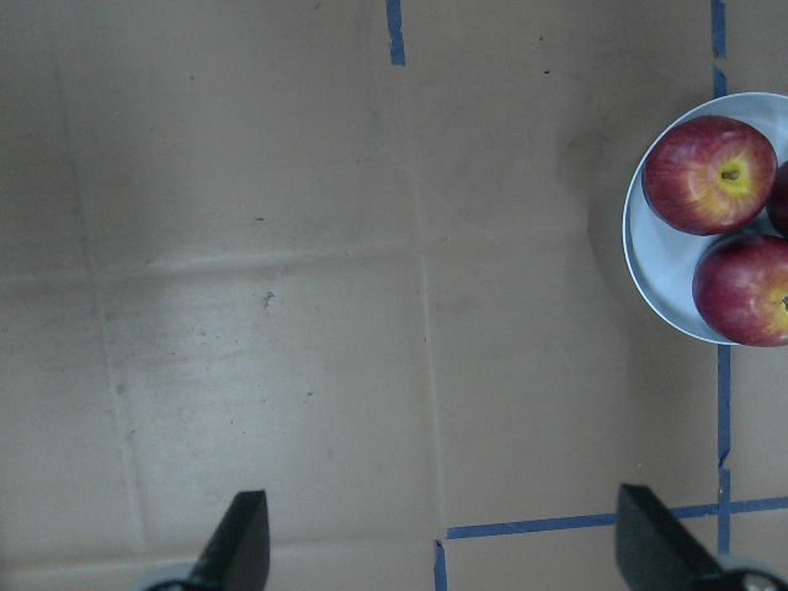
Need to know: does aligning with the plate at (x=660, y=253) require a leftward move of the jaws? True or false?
false
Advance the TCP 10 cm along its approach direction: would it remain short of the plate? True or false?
true
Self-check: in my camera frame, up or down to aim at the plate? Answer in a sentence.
Nudge it up.
